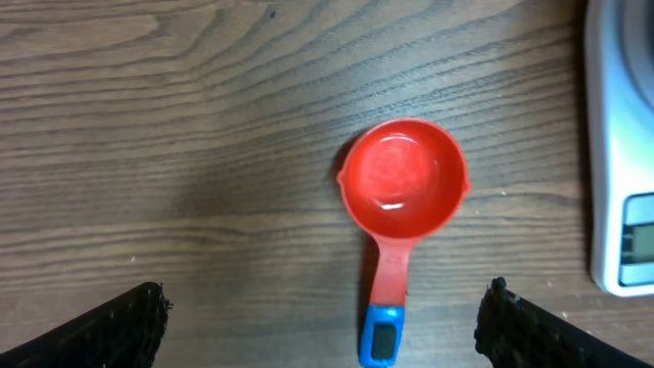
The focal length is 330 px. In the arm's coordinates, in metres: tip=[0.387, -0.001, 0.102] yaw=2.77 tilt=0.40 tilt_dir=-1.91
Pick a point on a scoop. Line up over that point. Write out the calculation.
Scoop: pixel (403, 175)
Going straight down, the gripper lands at: (328, 229)
Offset right in the picture ≈ 0.042 m
Offset up in the picture ≈ 0.035 m
Picture right, in the arm's axes = (cos(yaw), sin(yaw)) = (cos(2.77), sin(2.77)) = (-0.932, 0.363)
Picture up, in the arm's axes = (-sin(yaw), cos(yaw)) = (-0.363, -0.932)
Move = offset right × picture right + offset up × picture up = 0.042 × (-0.932, 0.363) + 0.035 × (-0.363, -0.932) = (-0.052, -0.017) m
Goal = tip + move = (0.387, -0.001) + (-0.052, -0.017) = (0.335, -0.018) m
Length of the move = √((-0.052)² + (-0.017)²) = 0.055 m
Lined up before the move (within 0.02 m)? 0.055 ≥ 0.02, so no
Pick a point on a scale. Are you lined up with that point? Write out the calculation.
Scale: pixel (620, 18)
Going straight down, the gripper lands at: (328, 229)
Offset right in the picture ≈ 0.144 m
Offset up in the picture ≈ 0.114 m
Picture right, in the arm's axes = (cos(yaw), sin(yaw)) = (cos(2.77), sin(2.77)) = (-0.932, 0.363)
Picture up, in the arm's axes = (-sin(yaw), cos(yaw)) = (-0.363, -0.932)
Move = offset right × picture right + offset up × picture up = 0.144 × (-0.932, 0.363) + 0.114 × (-0.363, -0.932) = (-0.176, -0.054) m
Goal = tip + move = (0.387, -0.001) + (-0.176, -0.054) = (0.211, -0.055) m
Length of the move = √((-0.176)² + (-0.054)²) = 0.184 m
Lined up (within 0.02 m)? 0.184 ≥ 0.02, so no
